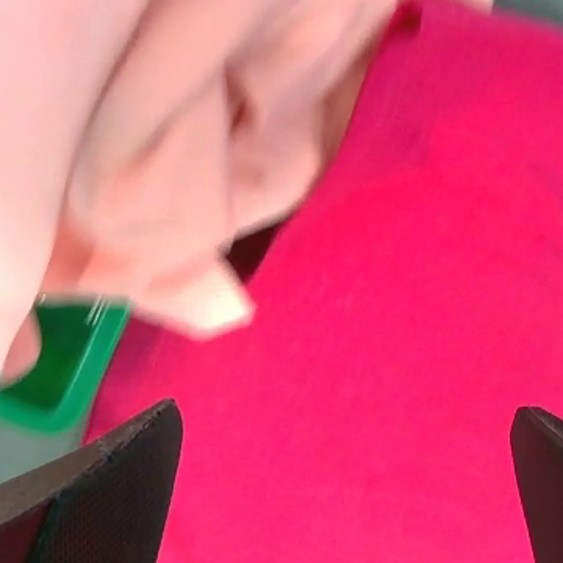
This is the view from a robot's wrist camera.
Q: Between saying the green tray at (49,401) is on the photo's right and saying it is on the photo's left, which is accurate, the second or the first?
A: the second
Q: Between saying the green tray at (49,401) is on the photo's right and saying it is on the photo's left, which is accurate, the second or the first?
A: the second
